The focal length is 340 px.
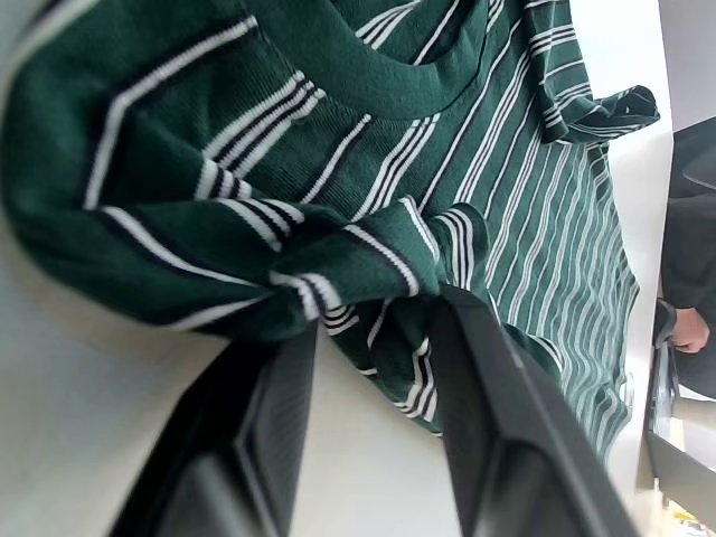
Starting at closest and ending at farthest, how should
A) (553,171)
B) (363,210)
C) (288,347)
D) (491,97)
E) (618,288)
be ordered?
1. (288,347)
2. (363,210)
3. (491,97)
4. (553,171)
5. (618,288)

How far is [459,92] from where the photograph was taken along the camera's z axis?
0.143 metres

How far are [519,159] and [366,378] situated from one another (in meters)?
0.152

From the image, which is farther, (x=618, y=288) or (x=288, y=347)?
(x=618, y=288)

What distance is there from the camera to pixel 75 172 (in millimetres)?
67

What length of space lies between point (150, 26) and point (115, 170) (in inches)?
1.20

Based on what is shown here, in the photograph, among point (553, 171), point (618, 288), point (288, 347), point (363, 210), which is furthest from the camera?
point (618, 288)

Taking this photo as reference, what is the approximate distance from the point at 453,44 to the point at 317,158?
0.282 ft

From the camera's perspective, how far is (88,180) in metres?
0.068

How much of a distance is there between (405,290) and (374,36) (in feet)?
0.301

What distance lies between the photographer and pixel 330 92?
0.099m

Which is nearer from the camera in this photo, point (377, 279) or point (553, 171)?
point (377, 279)

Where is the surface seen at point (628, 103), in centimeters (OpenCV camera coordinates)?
(19.7, -13.5, 24.9)

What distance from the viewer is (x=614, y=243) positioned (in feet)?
1.121

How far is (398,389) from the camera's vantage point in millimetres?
116

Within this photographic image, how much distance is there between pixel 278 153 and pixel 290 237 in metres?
0.028

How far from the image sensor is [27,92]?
0.200 ft

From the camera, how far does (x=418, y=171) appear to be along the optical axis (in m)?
0.130

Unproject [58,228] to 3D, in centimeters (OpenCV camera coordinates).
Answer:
(-5.8, -1.1, 6.4)

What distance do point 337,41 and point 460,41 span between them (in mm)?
70

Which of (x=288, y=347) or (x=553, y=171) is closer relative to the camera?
(x=288, y=347)

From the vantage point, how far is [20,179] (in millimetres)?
62

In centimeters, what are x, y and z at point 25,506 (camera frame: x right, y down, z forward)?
(-6.7, 4.4, 6.5)
